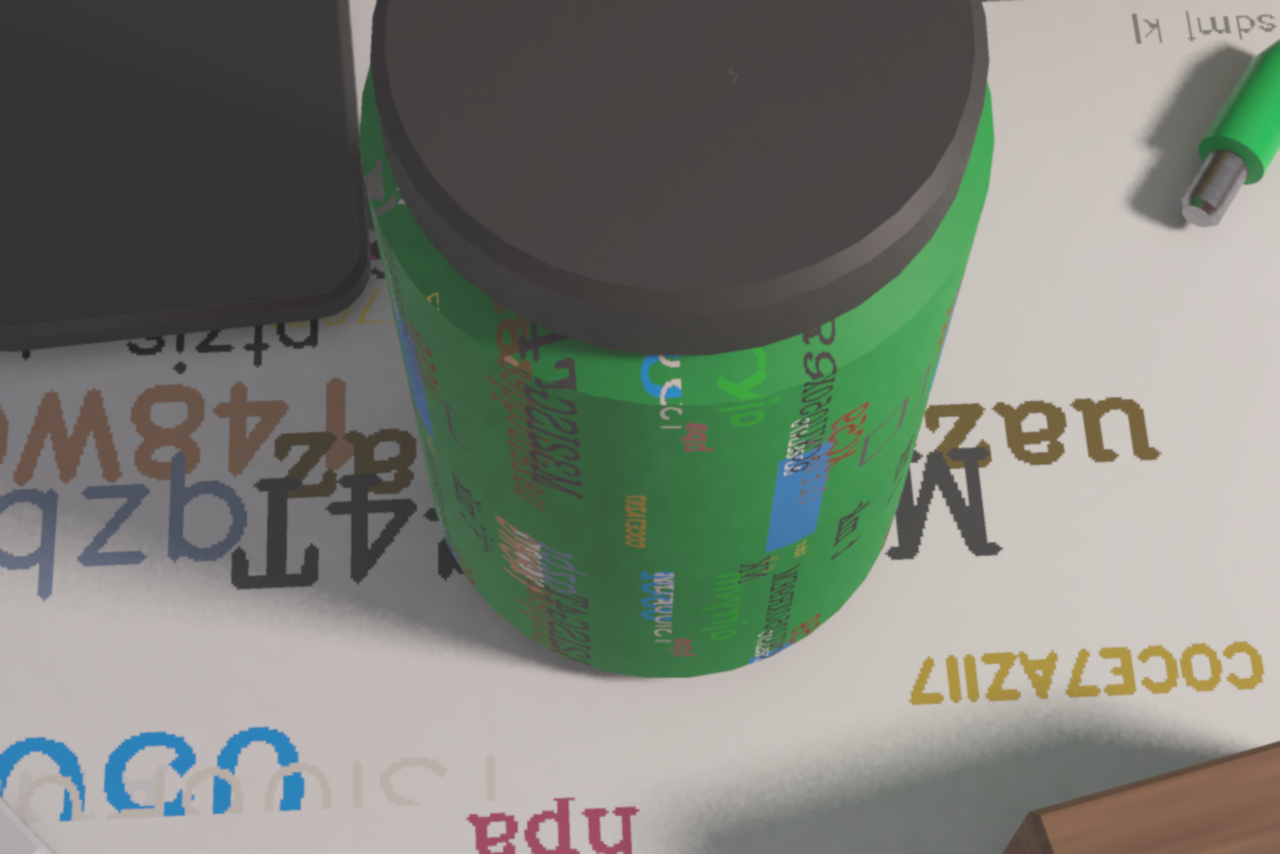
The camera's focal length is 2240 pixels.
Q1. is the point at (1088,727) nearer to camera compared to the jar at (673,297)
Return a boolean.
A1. false

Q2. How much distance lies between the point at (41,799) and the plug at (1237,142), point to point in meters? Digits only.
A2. 0.239

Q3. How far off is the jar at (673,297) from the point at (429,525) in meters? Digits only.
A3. 0.142

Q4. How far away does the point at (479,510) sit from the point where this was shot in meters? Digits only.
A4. 0.335

